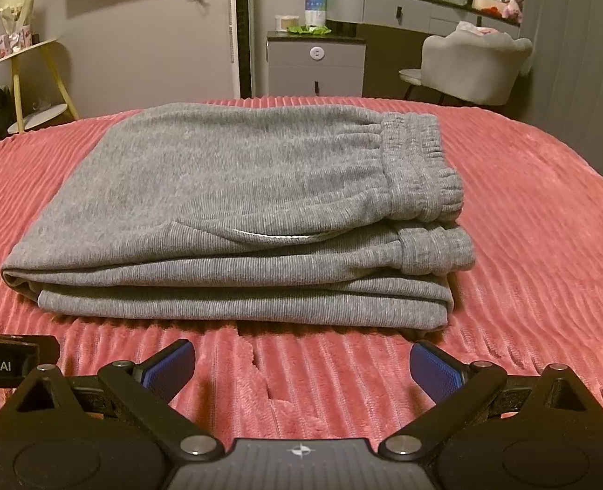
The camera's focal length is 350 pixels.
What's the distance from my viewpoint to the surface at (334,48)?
Relative to the camera, the surface at (334,48) sits at a depth of 125.7 cm.
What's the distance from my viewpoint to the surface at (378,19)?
Relative to the camera, the surface at (378,19) sits at a depth of 118.0 cm.
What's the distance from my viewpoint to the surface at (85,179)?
Relative to the camera, the surface at (85,179) sits at a depth of 28.0 cm.
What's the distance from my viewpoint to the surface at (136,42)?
Relative to the camera, the surface at (136,42) sits at a depth of 149.9 cm.
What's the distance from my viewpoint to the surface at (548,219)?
Relative to the camera, the surface at (548,219) sits at a depth of 31.5 cm.
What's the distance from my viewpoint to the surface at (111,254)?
Relative to the camera, the surface at (111,254) sits at a depth of 19.3 cm.
